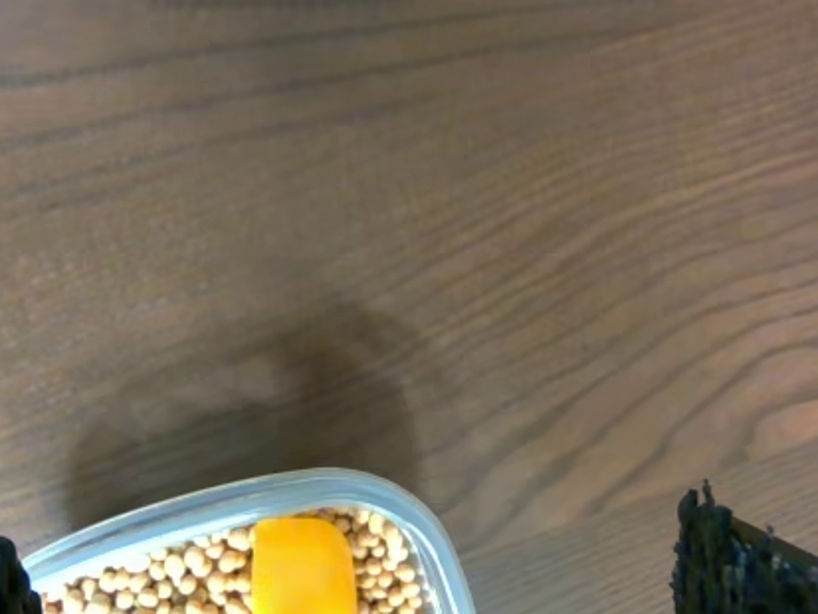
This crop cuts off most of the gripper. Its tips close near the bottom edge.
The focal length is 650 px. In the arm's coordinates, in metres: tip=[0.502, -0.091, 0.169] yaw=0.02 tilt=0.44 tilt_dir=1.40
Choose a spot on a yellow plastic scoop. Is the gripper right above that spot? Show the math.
Yellow plastic scoop: at (304, 561)
Where the gripper would land: (296, 437)
Error right in the image ≈ 0.000 m
Error up in the image ≈ -0.028 m
Image right, in the arm's axes = (cos(yaw), sin(yaw)) = (cos(0.02), sin(0.02)) = (1.000, 0.020)
Image up, in the arm's axes = (-sin(yaw), cos(yaw)) = (-0.020, 1.000)
Move = error right × image right + error up × image up = 0.000 × (1.000, 0.020) + (-0.028) × (-0.020, 1.000) = (0.001, -0.028) m
Goal = tip + move = (0.502, -0.091) + (0.001, -0.028) = (0.503, -0.119) m
Length of the move = √(0.001² + (-0.028)²) = 0.028 m
Lined up (within 0.02 m)? 0.028 ≥ 0.02, so no
